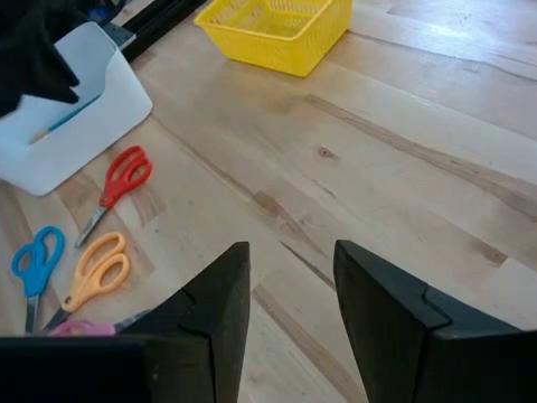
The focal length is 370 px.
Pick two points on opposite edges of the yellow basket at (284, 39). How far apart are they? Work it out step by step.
Actual size ≈ 14.4 cm
Edge pixels: (210, 38), (337, 38)
Apparent size = 337 - 210 = 127 px
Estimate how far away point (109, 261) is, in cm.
32.7
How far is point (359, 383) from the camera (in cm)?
21.4
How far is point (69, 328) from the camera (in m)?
0.305
